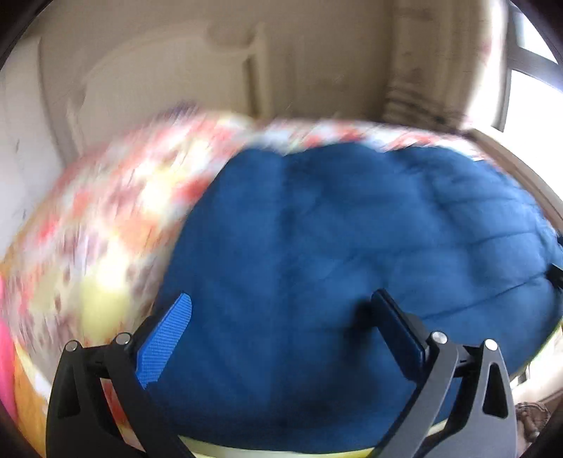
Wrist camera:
**Identify the one closer to the camera: the white headboard located at [140, 81] or the spot at [312, 236].**
The spot at [312, 236]

**Is the spot at [279, 90] further away from the camera than the spot at [186, 371]? Yes or no?**
Yes

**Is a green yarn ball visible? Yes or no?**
No

**farther from camera: the spot at [191, 58] or the spot at [349, 271]?**
The spot at [191, 58]

**Is the camera closer to the bed located at [116, 225] than to the spot at [187, 94]? Yes or no?**
Yes

